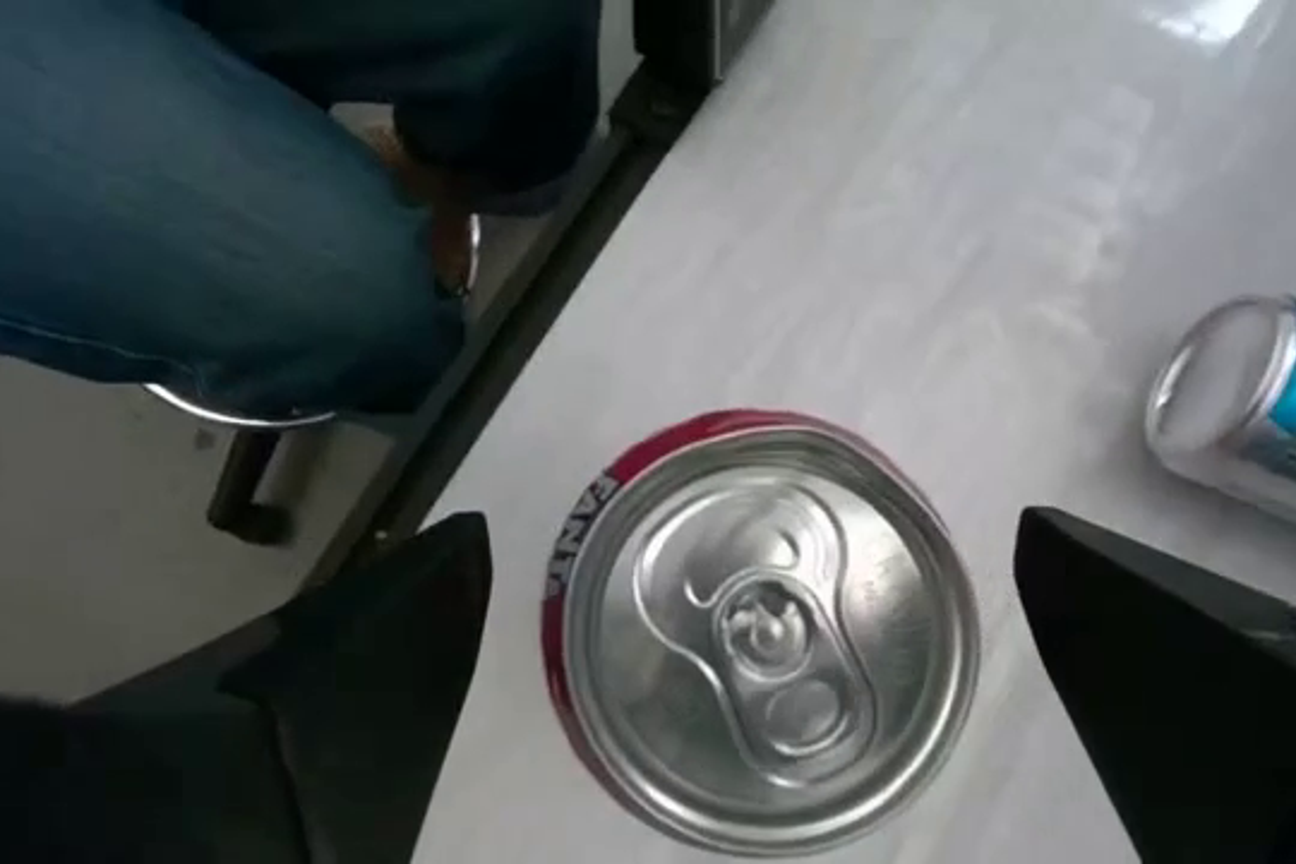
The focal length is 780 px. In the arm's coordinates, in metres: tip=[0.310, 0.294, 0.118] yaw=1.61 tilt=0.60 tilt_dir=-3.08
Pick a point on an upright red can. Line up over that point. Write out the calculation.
Upright red can: at (754, 627)
Going straight down, the gripper lands at: (752, 563)
Gap right in the picture ≈ 0.000 m
Gap up in the picture ≈ -0.009 m
Picture right, in the arm's axes = (cos(yaw), sin(yaw)) = (cos(1.61), sin(1.61)) = (-0.039, 0.999)
Picture up, in the arm's axes = (-sin(yaw), cos(yaw)) = (-0.999, -0.039)
Move = gap right · picture right + gap up · picture up = 0.000 · (-0.039, 0.999) + (-0.009) · (-0.999, -0.039) = (0.009, 0.000) m
New position = tip + move = (0.310, 0.294) + (0.009, 0.000) = (0.319, 0.294) m
Distance to move = √(0.009² + 0.000²) = 0.009 m
Lined up before the move (within 0.02 m)? 0.009 < 0.02, so yes
